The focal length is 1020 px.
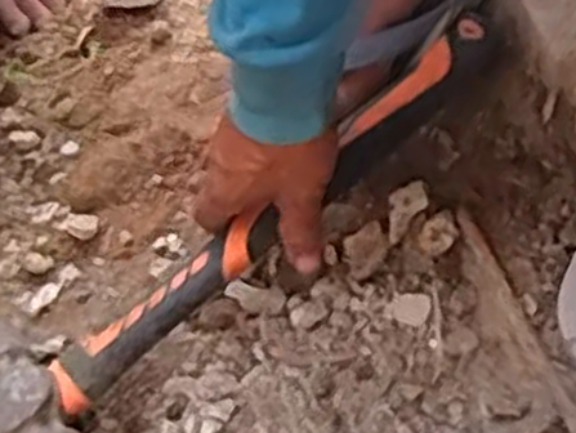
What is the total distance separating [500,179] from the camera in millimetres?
594

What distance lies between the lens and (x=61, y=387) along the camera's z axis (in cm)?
56.3

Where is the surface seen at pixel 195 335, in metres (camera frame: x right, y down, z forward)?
(-0.054, 0.070, 0.619)

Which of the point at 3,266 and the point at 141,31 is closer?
the point at 3,266

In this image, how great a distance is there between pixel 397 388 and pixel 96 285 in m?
0.208

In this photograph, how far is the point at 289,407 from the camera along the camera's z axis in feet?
1.892

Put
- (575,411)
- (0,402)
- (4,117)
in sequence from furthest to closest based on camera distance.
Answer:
(4,117)
(0,402)
(575,411)

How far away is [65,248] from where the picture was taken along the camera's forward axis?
67.8 centimetres

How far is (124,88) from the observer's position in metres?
0.754

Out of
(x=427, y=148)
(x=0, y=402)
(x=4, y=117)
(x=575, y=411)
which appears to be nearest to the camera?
(x=575, y=411)

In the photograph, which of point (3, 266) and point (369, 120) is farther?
point (3, 266)

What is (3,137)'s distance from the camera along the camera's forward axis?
75.3 centimetres

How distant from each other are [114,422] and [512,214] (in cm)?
25.3

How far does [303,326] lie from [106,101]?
9.77 inches

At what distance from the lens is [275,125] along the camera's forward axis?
1.616 feet

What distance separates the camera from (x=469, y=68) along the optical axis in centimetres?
59.7

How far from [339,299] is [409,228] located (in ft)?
0.195

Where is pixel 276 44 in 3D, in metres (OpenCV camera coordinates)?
(-0.005, -0.078, 0.460)

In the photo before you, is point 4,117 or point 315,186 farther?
point 4,117

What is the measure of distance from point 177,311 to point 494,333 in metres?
0.176

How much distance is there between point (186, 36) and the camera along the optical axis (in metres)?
0.781

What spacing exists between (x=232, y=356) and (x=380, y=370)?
89mm

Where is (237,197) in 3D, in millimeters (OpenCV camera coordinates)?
(-26, -10, 536)
